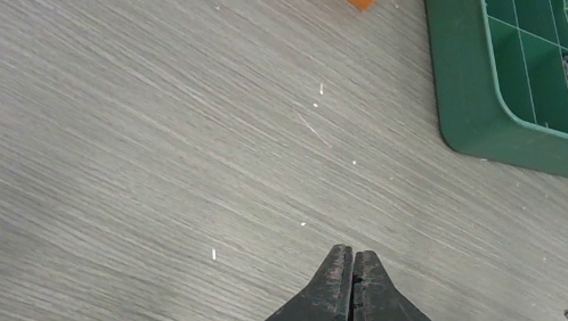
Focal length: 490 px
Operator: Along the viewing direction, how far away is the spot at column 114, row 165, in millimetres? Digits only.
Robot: 325
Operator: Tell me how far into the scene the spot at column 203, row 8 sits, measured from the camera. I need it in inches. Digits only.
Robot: 15.6
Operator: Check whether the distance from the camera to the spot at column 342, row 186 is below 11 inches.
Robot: no
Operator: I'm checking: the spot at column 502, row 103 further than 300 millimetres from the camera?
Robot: yes
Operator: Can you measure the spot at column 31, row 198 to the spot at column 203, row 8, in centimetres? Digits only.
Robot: 18.5
